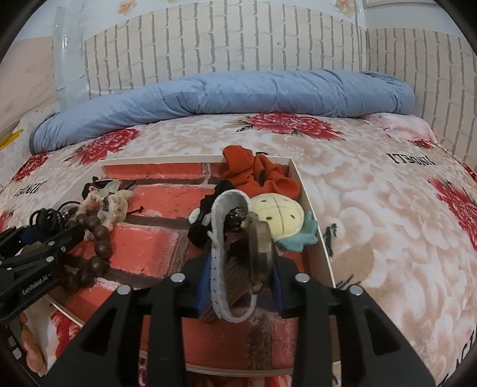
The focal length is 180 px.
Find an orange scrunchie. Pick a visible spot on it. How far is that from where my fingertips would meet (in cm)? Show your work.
Where the fingertips would meet: pixel (240, 245), depth: about 12.9 cm
Orange scrunchie: pixel (247, 170), depth: about 20.4 cm
Forward = object depth - fingertip depth = 20.4 - 12.9 = 7.5 cm
Right of the fingertips: about 0.8 cm
Down from the fingertips: about -6.5 cm
Distance = sqrt(forward^2 + right^2 + down^2) = sqrt(7.5^2 + 0.8^2 + (-6.5)^2) = 10.0 cm
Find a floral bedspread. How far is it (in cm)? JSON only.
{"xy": [395, 206], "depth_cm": 19.1}
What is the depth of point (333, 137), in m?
0.393
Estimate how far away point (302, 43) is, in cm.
74.0
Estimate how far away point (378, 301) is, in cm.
10.6
